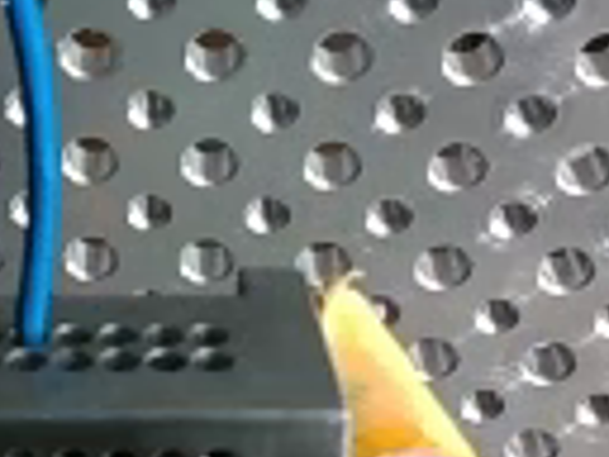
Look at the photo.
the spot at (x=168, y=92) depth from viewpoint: 23.1 centimeters
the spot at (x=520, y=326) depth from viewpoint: 26.3 centimeters
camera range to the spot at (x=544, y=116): 24.1 centimeters
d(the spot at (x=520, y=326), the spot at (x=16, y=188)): 9.2 centimeters
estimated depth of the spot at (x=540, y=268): 25.7 centimeters
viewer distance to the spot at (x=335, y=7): 22.5 centimeters
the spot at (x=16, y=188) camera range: 23.9 centimeters
